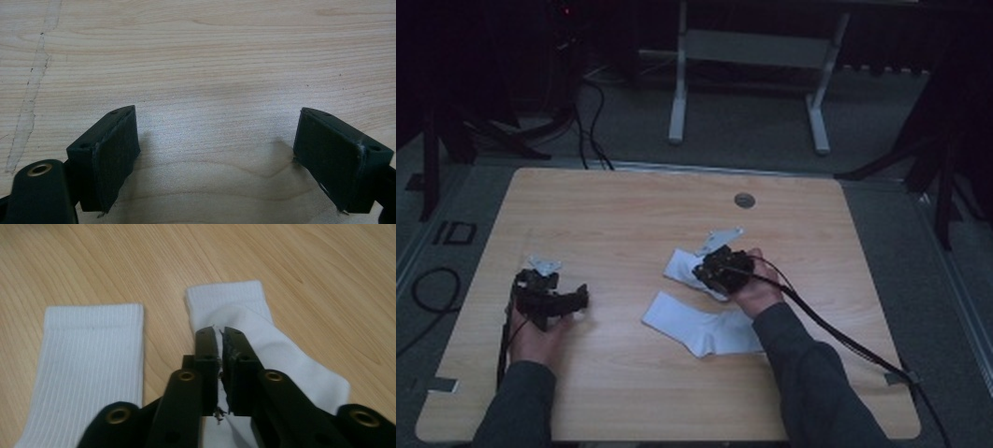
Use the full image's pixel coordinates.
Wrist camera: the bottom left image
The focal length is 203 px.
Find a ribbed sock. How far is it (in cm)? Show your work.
Pixel: (88, 364)
Endpoints: (36, 375), (143, 375)
Size in the image = 143 - 36 = 107 px
Actual size: about 7.2 cm
Depth = focal length * actual size / size in the image = 203 * 7.2 / 107 = 13.7 cm
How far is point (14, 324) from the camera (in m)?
0.151
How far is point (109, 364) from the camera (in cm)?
14.6
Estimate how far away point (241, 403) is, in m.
0.079
